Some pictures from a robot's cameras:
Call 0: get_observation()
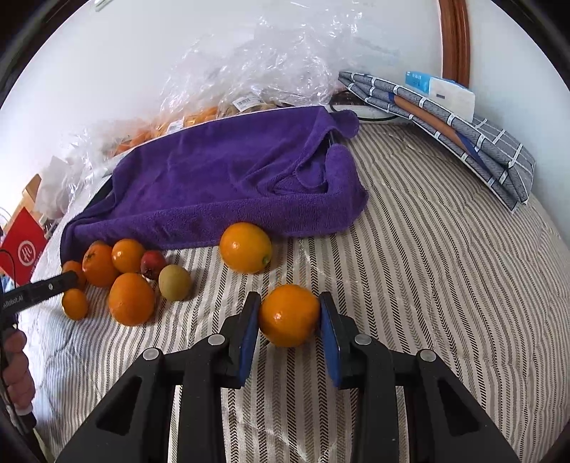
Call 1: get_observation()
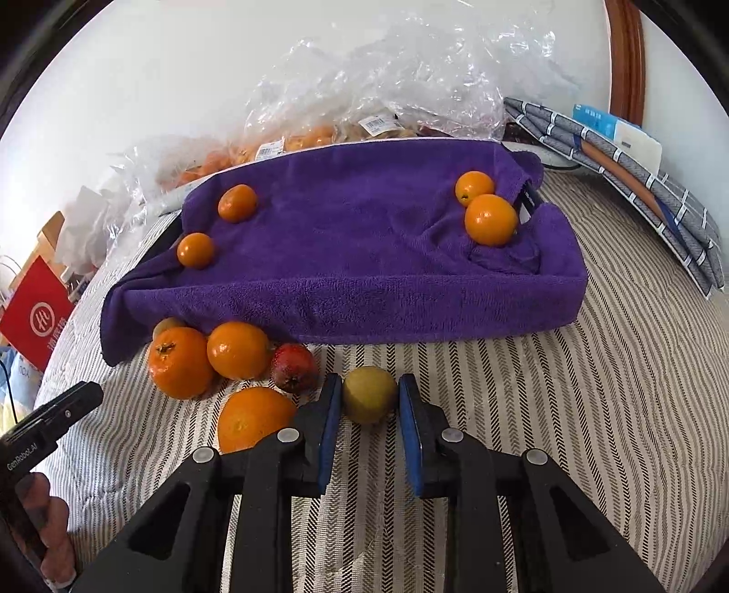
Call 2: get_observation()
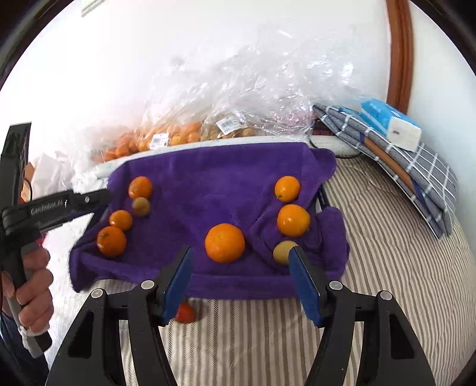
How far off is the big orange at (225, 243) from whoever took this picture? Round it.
17 centimeters.
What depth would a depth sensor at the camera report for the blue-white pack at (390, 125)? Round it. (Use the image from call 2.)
22 centimeters.
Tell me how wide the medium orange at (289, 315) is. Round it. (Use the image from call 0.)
3 centimeters.
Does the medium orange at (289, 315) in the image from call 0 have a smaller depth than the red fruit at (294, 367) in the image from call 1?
Yes.
